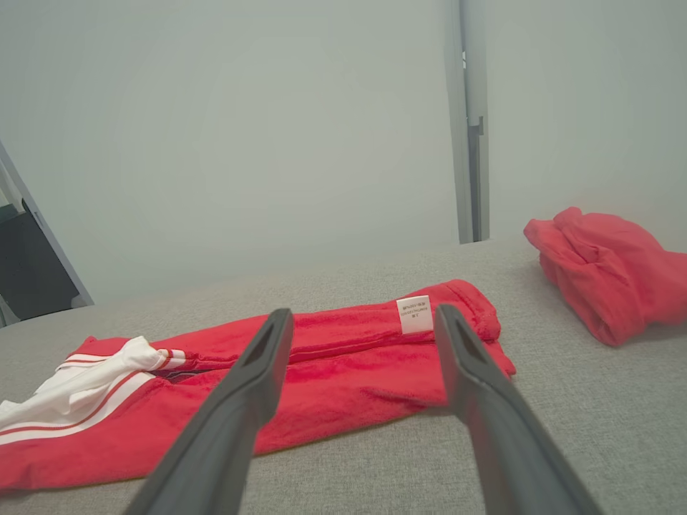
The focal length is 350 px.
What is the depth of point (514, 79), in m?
0.637
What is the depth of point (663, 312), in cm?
24.7
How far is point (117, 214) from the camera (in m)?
0.781
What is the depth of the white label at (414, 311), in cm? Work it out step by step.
Actual size ≈ 2.9 cm
Edge pixels: (412, 297), (418, 332)
Size in the image = √((418 - 412)² + (332 - 297)²) = 36 px
Depth = focal length · actual size / size in the image = 350 · 2.9 / 36 = 28.2 cm
